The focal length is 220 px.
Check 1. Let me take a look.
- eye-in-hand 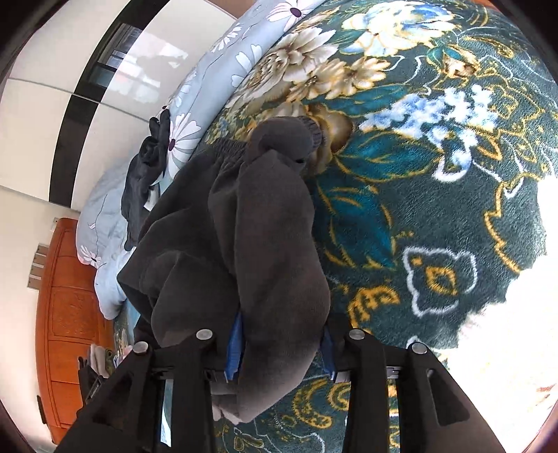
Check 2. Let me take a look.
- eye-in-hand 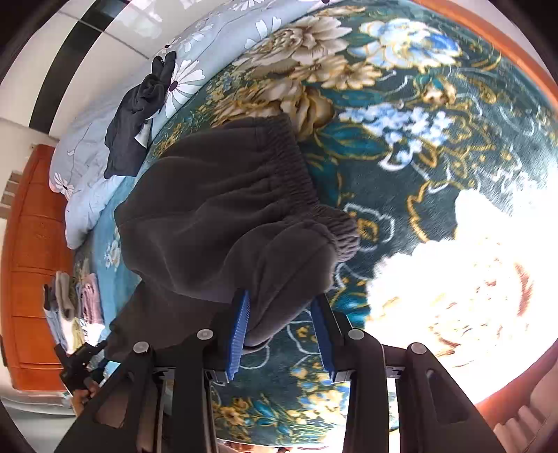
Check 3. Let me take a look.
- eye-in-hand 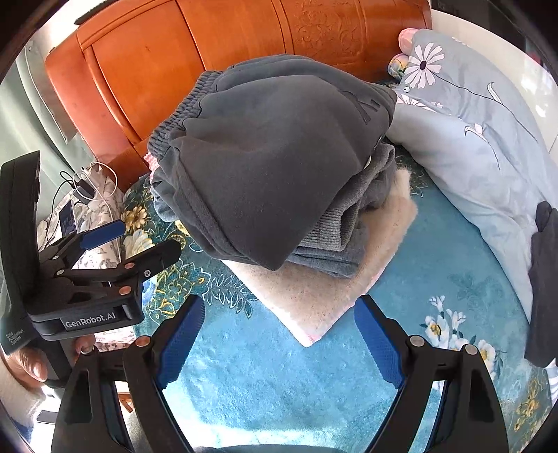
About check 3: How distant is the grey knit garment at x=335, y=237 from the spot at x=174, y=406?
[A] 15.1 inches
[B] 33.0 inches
A
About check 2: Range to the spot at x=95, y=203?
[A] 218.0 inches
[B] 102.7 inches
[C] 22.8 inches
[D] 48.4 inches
C
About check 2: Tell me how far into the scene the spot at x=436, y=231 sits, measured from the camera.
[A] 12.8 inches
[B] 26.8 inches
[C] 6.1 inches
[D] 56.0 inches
C
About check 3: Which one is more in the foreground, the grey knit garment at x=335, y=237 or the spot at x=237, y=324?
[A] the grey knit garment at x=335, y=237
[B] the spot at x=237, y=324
A
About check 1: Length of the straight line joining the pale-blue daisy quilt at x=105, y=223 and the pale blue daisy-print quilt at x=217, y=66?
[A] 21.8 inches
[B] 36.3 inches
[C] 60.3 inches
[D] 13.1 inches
B
